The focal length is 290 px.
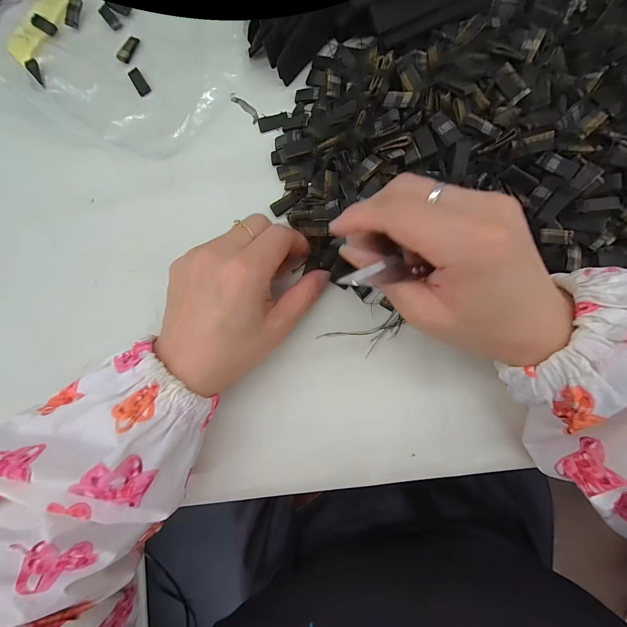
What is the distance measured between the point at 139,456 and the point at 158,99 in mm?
275

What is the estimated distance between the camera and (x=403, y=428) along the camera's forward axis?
19.6 cm

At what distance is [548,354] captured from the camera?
13.3 cm

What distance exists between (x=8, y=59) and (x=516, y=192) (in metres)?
0.43

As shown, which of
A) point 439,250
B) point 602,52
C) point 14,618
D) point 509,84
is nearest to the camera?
point 439,250

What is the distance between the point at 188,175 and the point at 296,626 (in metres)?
0.31

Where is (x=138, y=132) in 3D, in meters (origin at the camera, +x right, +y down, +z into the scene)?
(-0.146, -0.151, 0.243)

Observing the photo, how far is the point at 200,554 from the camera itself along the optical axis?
18.63 inches

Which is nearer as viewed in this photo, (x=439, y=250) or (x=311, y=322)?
(x=439, y=250)

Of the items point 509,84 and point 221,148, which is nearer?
point 509,84

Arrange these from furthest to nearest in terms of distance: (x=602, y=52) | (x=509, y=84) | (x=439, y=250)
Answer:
(x=602, y=52) → (x=509, y=84) → (x=439, y=250)

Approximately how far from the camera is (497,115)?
0.580 feet

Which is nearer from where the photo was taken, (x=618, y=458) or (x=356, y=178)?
(x=618, y=458)

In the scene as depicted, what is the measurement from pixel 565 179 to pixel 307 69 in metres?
0.20

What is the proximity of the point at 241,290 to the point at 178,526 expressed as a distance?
0.52m

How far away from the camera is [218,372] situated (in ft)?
0.56

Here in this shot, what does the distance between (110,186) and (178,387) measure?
0.20m

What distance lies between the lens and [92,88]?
0.833ft

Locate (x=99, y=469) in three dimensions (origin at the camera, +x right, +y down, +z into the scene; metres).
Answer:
(-0.095, 0.069, 0.130)

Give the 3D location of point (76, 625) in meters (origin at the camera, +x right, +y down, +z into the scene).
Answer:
(-0.124, 0.164, 0.154)

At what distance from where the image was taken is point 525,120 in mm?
176

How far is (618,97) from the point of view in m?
0.19

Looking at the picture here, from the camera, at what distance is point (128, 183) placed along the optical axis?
0.25 metres
